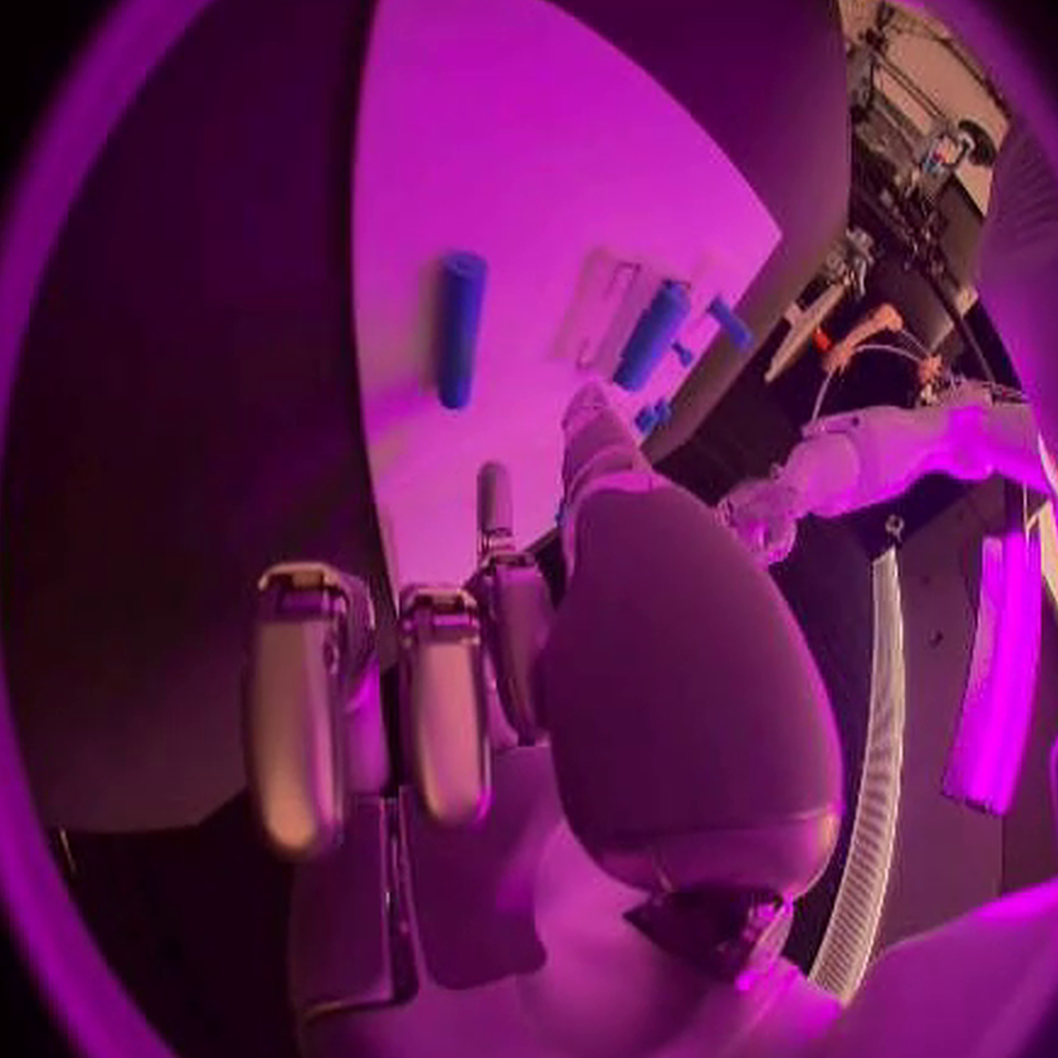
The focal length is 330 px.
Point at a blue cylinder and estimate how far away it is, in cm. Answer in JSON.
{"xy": [670, 307], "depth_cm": 15.9}
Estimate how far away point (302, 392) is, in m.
0.09
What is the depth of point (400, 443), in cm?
13.8
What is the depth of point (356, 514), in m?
0.15
